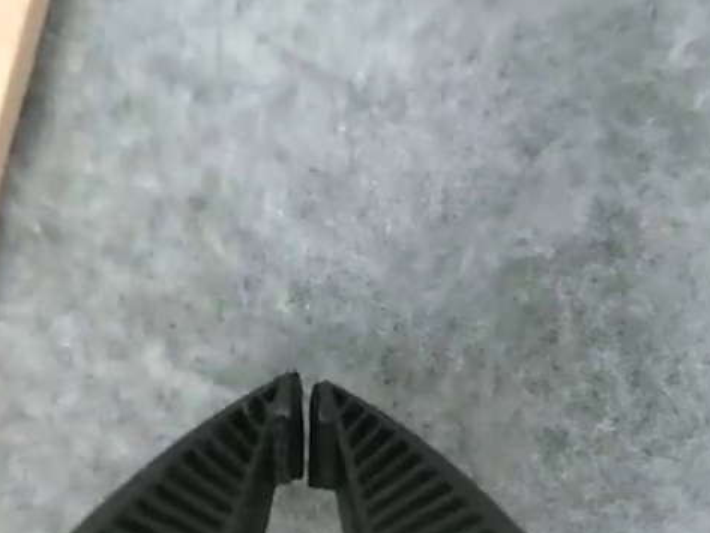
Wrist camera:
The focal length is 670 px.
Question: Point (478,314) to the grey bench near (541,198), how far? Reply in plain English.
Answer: They're about 27 mm apart.

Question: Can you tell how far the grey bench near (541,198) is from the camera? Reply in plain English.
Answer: Depth: 138 mm.

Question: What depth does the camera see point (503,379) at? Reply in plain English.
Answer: Close to 137 mm.

